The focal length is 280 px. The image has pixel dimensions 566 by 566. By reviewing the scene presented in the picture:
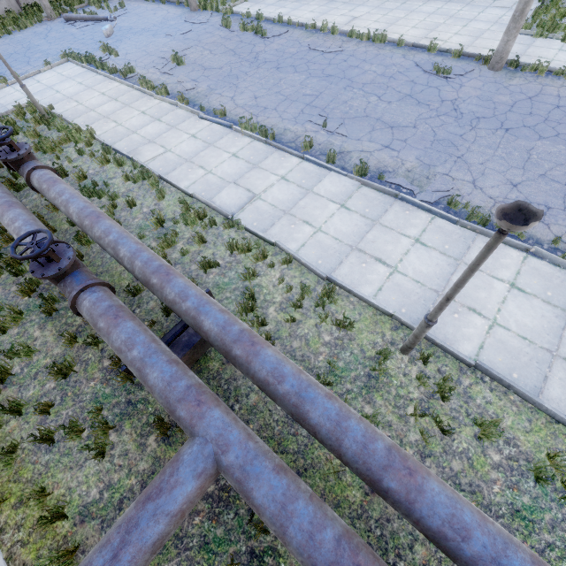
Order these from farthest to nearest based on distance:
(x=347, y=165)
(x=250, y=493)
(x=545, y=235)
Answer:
(x=347, y=165) > (x=545, y=235) > (x=250, y=493)

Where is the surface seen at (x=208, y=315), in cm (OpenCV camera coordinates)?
(-115, 50, 435)

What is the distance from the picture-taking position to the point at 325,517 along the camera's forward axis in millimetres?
2998

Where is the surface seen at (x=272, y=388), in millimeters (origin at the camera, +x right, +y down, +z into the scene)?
(-135, 1403, 3756)

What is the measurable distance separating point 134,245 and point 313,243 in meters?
3.75

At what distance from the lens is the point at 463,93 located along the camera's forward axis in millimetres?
9766

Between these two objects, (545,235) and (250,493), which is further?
(545,235)

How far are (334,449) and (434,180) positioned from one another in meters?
7.10

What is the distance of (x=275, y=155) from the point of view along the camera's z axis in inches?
341

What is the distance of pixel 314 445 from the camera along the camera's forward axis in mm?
4422

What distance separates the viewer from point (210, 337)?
14.0 feet

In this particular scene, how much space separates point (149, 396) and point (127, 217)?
492cm

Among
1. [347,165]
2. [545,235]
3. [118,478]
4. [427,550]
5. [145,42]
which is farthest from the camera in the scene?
[145,42]

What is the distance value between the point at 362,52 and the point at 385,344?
521 inches

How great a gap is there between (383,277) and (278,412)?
342cm

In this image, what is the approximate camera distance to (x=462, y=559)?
2783mm

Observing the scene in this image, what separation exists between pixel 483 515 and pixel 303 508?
187 cm

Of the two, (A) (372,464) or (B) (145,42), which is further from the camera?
(B) (145,42)

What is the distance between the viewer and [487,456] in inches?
164

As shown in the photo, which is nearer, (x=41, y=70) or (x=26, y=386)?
(x=26, y=386)

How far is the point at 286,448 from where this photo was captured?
443cm

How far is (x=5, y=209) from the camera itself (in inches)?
242

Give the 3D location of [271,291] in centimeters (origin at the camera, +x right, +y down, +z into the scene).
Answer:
(-25, 18, 602)
